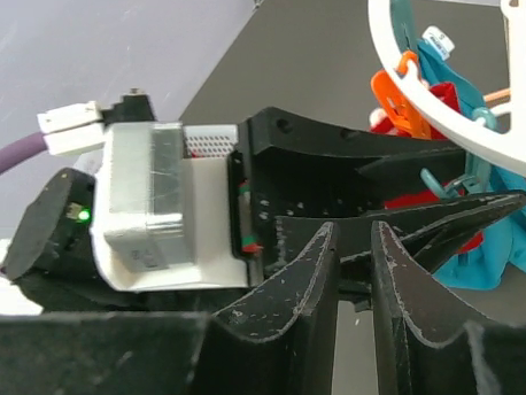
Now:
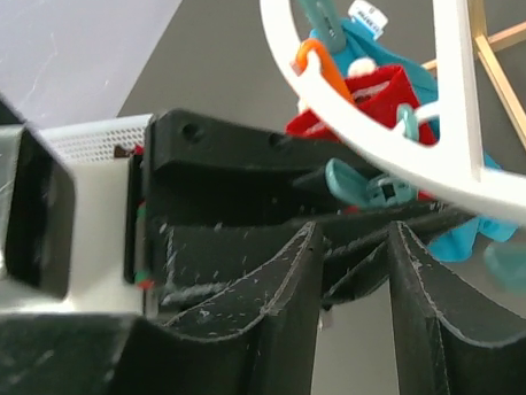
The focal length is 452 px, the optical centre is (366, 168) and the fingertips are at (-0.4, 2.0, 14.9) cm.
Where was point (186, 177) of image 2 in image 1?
[275, 163]
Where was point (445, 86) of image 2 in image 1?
[516, 90]
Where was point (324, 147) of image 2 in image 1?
[386, 141]
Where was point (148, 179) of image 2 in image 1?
[250, 163]
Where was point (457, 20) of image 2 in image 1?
out of view
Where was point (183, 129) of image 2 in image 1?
[276, 122]
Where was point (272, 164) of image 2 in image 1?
[345, 153]
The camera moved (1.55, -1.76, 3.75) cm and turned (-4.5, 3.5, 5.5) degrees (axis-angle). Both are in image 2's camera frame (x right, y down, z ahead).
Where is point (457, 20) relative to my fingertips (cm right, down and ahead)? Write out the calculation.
Same point in image 1: out of view, so can't triangulate
Estimated depth ≈ 14.2 cm
Right of the camera = (x - centre x) · depth / focal length = (457 - 366) · 14.2 / 452 = 2.9 cm
Down from the camera = (y - centre y) · depth / focal length = (20 - 168) · 14.2 / 452 = -4.6 cm
Offset = (right, down, depth) - fingertips = (2.9, -4.6, 14.2) - (-0.4, 2.0, 14.9) = (3.3, -6.6, -0.7) cm
Would closing now pinch that exact spot? no
